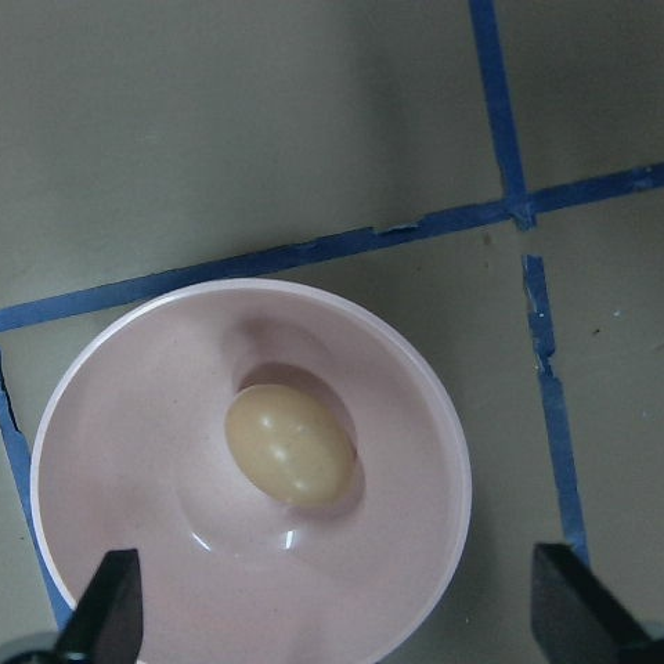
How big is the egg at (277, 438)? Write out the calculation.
True span ~ 5.5 cm
Endpoints: (228, 409), (349, 481)
Span in the image = sqrt((349 - 228)**2 + (481 - 409)**2) = 141 px
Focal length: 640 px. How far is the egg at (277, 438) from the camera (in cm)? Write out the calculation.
Distance from the camera = focal length * true span / span in the image = 640 * 5.5 / 141 = 25.0 cm
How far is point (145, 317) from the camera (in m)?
0.22
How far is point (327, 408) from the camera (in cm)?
26.5
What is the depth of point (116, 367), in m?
0.24
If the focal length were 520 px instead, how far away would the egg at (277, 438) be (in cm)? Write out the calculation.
Distance from the camera = focal length * true span / span in the image = 520 * 5.5 / 141 = 20.3 cm
